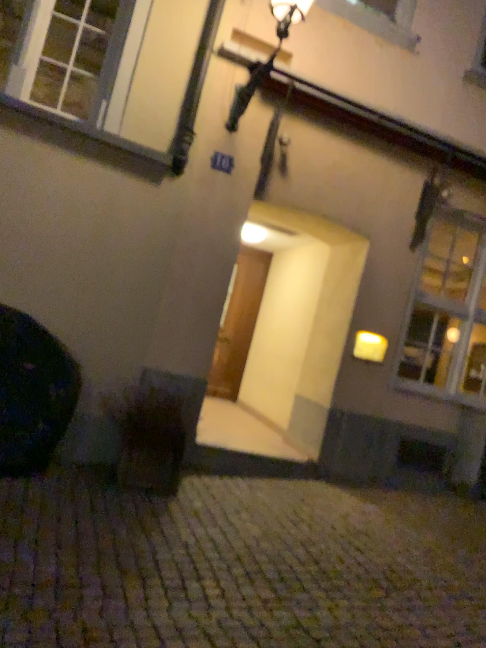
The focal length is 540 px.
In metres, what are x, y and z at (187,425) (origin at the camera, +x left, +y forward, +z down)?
(0.46, 4.58, 0.91)

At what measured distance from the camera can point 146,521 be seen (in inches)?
147

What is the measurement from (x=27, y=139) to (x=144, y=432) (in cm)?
265

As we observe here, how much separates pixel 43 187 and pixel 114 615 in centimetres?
345

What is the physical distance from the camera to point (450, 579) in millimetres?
3691

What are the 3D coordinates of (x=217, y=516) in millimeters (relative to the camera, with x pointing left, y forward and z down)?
(180, 3990, 1462)

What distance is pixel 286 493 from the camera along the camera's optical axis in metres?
4.70

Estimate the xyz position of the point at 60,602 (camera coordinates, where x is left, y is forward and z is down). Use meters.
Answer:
(0.88, 2.63, 1.38)

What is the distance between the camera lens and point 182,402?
4570 millimetres

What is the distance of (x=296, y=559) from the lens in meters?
3.51

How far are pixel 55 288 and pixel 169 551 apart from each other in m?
2.47

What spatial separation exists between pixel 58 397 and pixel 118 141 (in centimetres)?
228

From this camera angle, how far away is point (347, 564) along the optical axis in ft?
11.7

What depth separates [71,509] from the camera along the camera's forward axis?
373cm

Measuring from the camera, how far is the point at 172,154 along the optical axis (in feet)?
16.2

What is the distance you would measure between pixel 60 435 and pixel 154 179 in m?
2.37

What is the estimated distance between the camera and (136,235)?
16.2 ft
